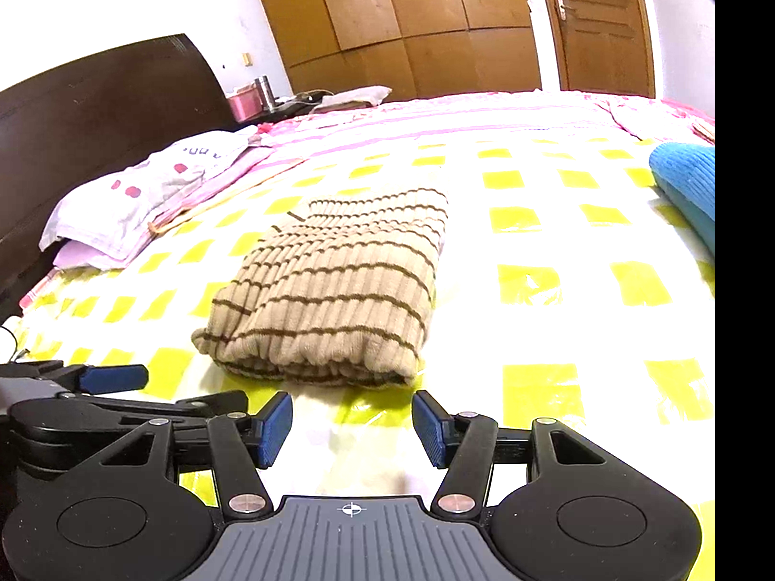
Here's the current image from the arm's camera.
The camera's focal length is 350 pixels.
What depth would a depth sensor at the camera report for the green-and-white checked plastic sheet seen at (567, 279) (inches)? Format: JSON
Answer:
{"answer_in": 10.9}
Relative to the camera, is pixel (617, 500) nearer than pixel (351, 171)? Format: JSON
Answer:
{"answer": true}
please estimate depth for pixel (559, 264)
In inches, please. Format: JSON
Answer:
{"answer_in": 11.5}
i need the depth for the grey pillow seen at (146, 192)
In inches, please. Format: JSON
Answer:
{"answer_in": 26.5}
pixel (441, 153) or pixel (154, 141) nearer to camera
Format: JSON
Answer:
{"answer": "pixel (441, 153)"}
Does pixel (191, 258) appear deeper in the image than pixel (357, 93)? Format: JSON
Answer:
{"answer": false}
